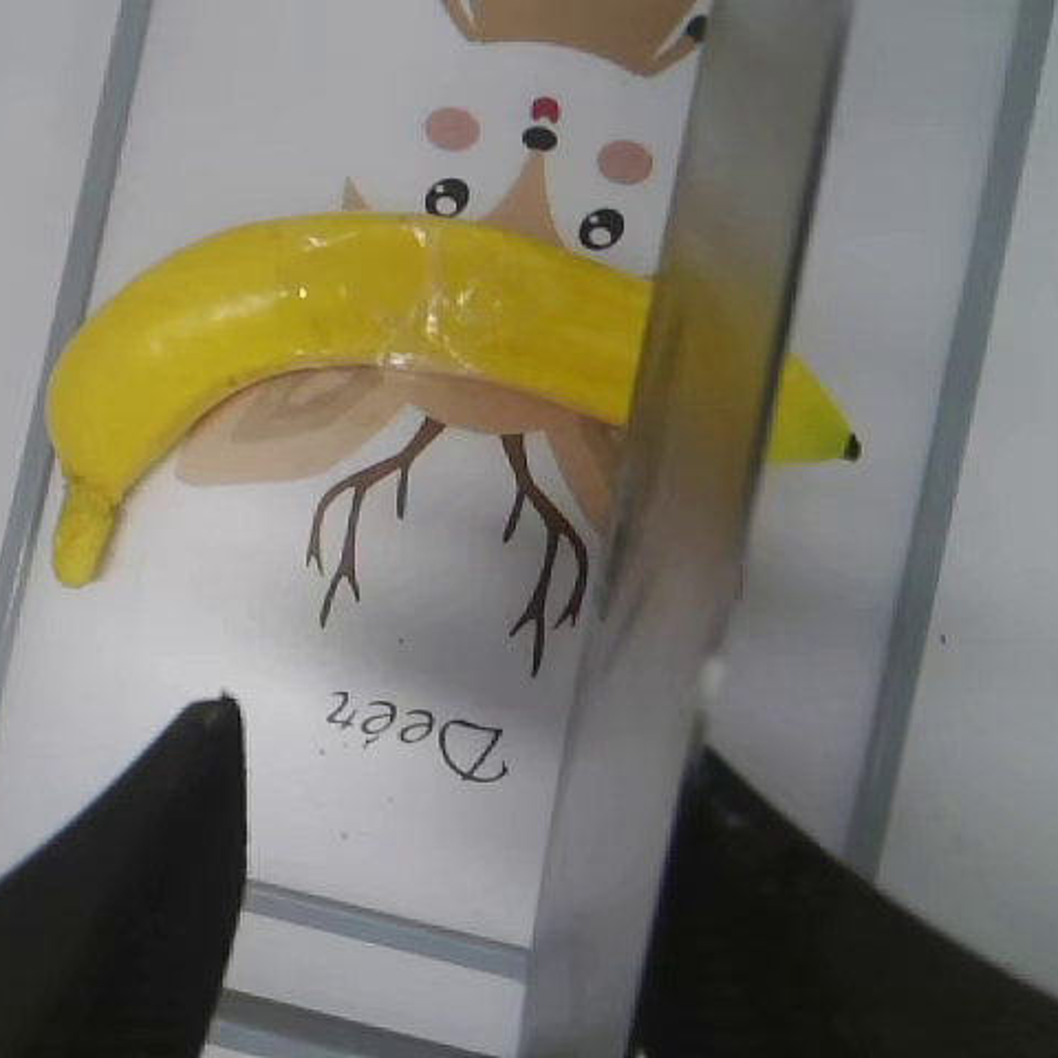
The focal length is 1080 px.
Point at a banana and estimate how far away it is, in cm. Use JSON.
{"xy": [256, 303], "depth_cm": 23.5}
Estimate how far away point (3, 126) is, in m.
0.277
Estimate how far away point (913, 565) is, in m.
0.260
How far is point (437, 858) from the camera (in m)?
0.265
